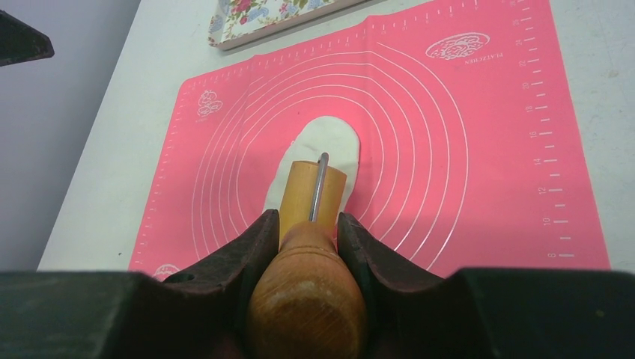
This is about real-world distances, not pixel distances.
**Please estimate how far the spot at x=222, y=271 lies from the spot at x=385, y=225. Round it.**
about 7 in

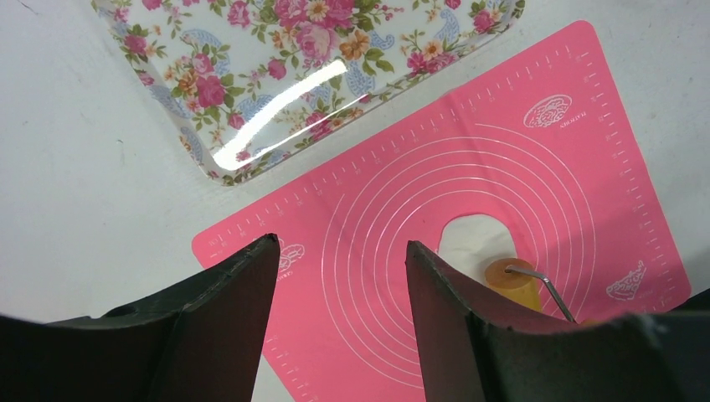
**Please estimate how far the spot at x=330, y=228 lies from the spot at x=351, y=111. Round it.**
about 4 in

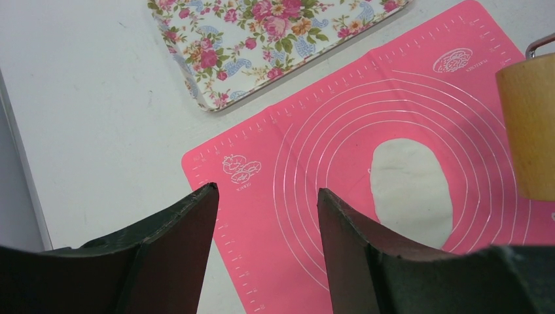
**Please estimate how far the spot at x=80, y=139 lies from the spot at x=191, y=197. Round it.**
about 13 in

